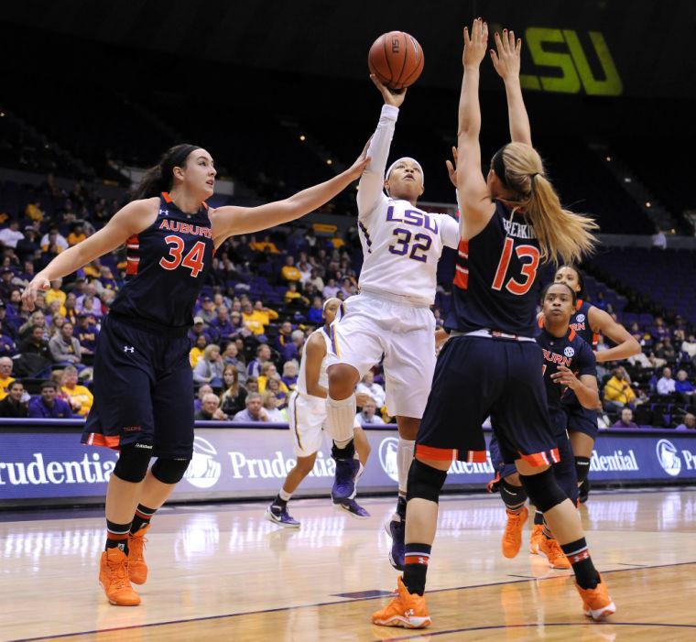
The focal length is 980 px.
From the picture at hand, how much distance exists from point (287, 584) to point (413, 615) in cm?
137

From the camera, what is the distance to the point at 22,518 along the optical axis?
8.26 meters

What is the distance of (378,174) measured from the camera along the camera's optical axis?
549 centimetres

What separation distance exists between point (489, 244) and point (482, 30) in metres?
1.05

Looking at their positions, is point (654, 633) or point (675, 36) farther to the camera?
point (675, 36)

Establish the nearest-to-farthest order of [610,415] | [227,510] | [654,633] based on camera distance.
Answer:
1. [654,633]
2. [227,510]
3. [610,415]

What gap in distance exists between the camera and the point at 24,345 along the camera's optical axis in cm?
1176

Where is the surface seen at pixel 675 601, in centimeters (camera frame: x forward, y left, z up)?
(478, -159, -136)

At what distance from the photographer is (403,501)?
5777 mm

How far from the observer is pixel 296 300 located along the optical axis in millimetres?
18672

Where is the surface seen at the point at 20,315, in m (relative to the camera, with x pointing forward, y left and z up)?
(13.71, 4.56, 0.08)

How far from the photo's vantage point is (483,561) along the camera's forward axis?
6375mm

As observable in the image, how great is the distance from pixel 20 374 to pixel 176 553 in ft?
19.5

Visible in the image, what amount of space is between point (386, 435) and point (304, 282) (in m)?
8.32

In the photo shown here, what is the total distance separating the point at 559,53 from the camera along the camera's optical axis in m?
24.5

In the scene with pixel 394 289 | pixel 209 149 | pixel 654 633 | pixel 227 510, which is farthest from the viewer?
pixel 209 149

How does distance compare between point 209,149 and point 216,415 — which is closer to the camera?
point 216,415

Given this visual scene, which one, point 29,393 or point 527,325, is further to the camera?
point 29,393

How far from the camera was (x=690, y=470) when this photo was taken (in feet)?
49.1

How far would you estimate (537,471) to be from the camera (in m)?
4.38

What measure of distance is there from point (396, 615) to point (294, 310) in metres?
14.4

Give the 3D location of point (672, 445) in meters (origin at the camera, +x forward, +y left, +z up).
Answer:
(14.88, -4.91, -1.88)

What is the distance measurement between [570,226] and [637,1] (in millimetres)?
21024
